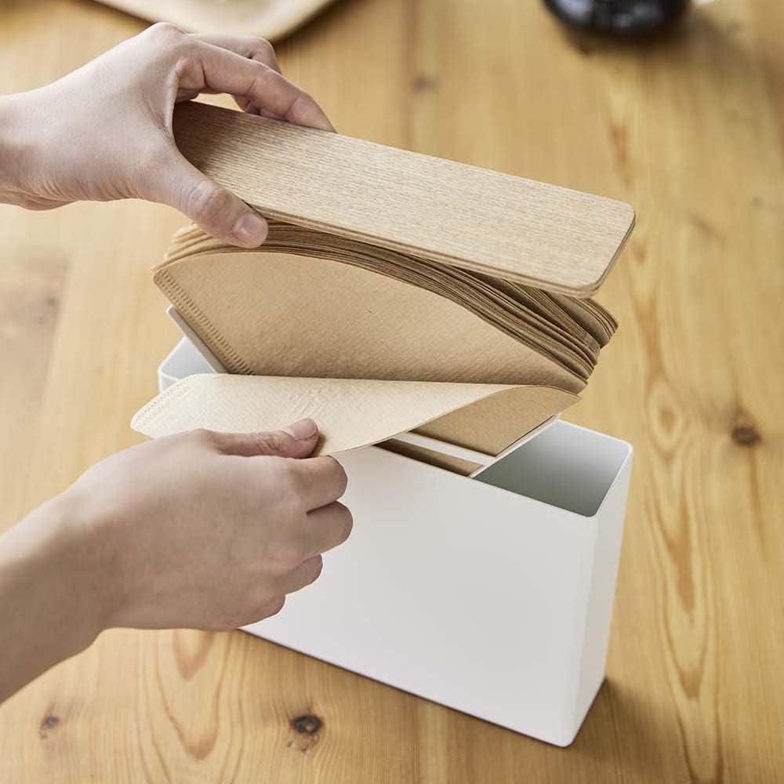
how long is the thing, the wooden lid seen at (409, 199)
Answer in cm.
about 15.4 centimetres
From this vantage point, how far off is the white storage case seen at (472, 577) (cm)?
about 68.2 centimetres
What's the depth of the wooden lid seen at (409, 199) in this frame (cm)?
about 62.5 centimetres
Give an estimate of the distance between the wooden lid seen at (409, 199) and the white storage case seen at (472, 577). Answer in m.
about 0.147 metres
